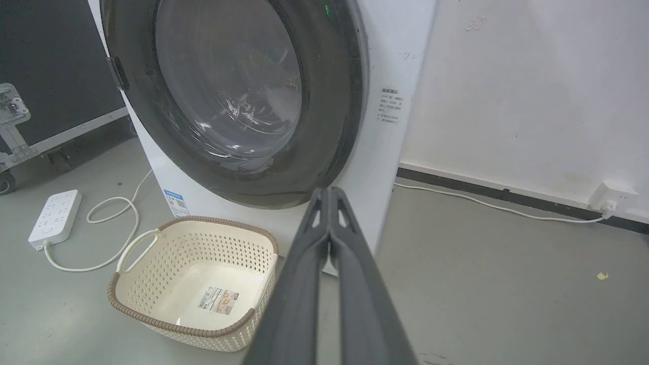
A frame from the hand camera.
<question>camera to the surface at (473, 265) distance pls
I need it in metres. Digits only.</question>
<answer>0.689</answer>
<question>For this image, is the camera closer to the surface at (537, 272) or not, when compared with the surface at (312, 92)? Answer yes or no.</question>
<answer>no</answer>
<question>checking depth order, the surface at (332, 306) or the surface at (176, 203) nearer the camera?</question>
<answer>surface at (332, 306)</answer>
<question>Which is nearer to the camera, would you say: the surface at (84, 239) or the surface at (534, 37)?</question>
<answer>surface at (534, 37)</answer>
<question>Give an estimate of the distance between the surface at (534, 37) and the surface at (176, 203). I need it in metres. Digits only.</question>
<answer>1.080</answer>
